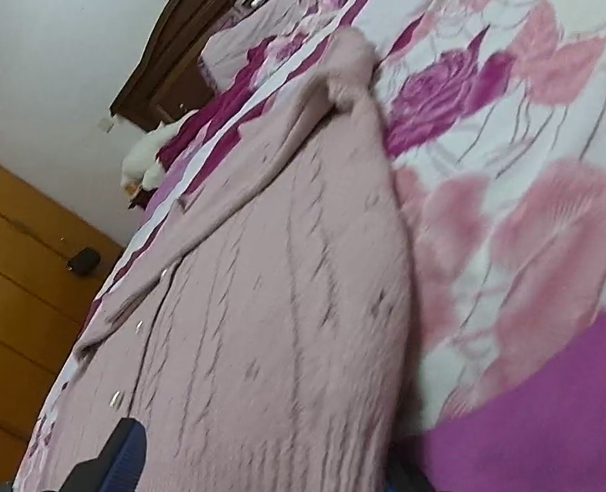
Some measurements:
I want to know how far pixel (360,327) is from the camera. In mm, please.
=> approx. 117 mm
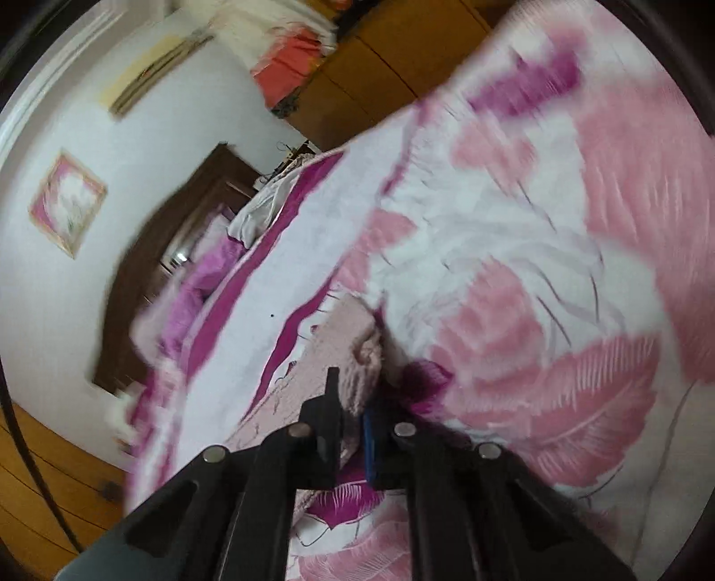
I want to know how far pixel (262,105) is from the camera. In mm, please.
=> approx. 1613 mm
